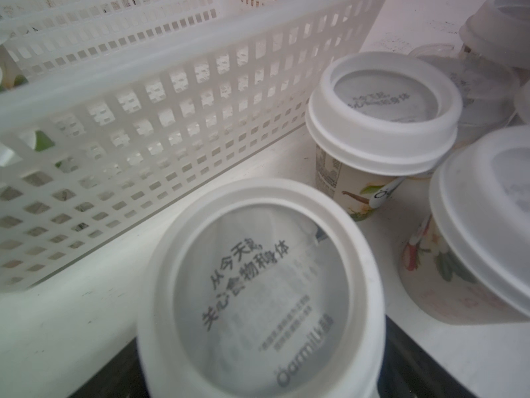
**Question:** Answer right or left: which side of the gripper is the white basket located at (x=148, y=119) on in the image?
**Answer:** left

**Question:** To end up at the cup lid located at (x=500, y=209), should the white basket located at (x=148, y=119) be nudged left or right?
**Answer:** right

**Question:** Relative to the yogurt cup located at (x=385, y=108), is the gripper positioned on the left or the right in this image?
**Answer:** left

